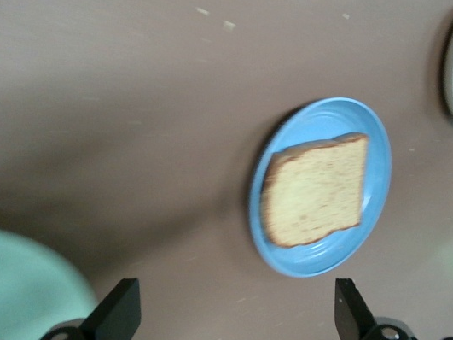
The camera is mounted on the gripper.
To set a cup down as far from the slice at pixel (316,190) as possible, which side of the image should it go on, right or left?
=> left
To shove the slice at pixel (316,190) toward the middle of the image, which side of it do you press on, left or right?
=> right
